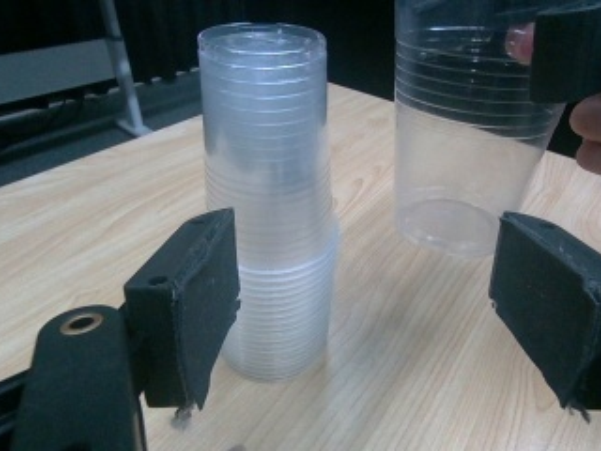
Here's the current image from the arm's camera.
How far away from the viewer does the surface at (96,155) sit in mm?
461 millimetres
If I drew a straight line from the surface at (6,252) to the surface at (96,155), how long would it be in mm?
161 millimetres
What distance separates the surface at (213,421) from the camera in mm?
226 millimetres
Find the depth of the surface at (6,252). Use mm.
334 millimetres
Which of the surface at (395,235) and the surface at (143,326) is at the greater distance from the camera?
the surface at (395,235)
